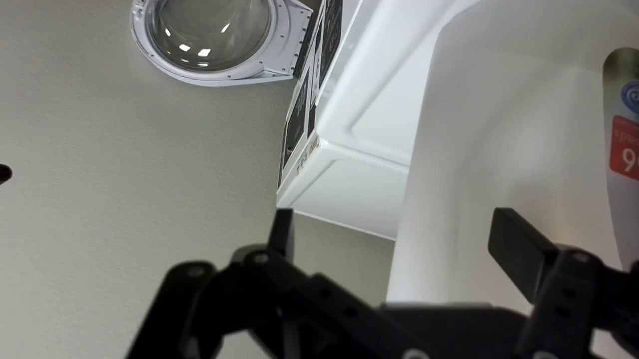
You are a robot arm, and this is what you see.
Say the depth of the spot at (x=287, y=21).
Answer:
1228 mm
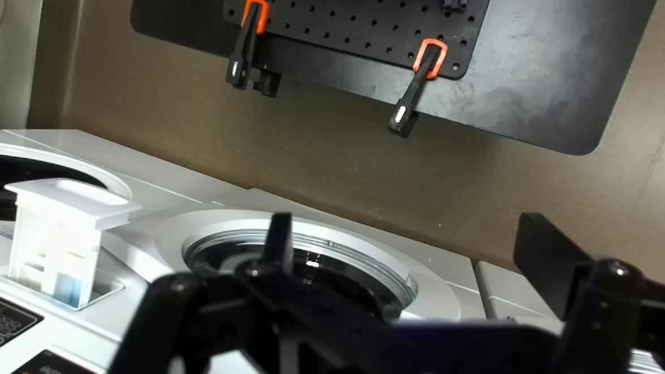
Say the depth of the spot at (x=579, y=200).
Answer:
1136 mm
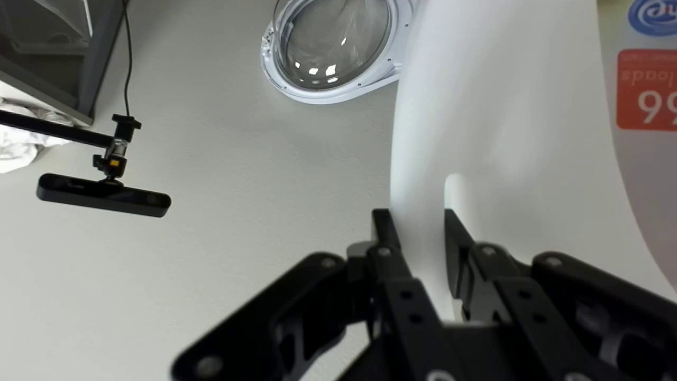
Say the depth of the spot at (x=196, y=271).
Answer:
1233 mm
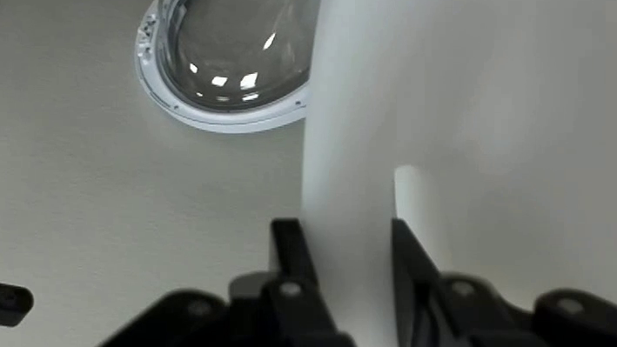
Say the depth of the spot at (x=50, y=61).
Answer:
1440 mm
